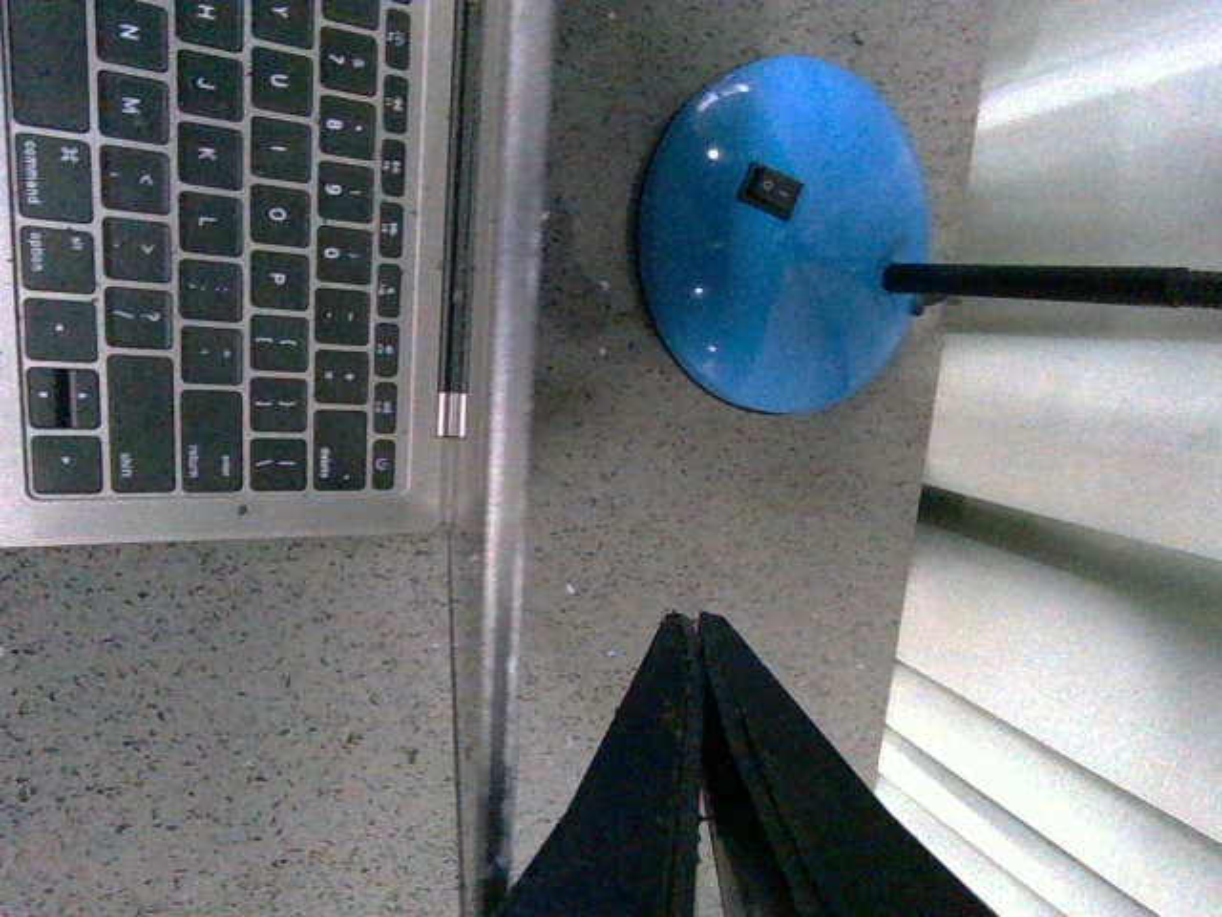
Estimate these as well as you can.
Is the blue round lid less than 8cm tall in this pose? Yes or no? yes
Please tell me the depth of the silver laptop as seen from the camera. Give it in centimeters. The image puts the silver laptop at a depth of 22cm.
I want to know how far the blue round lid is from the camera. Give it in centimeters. Relative to the camera, the blue round lid sits at a depth of 27cm.
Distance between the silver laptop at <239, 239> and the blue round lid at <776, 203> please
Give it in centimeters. The vector from the silver laptop at <239, 239> to the blue round lid at <776, 203> has a length of 18cm.
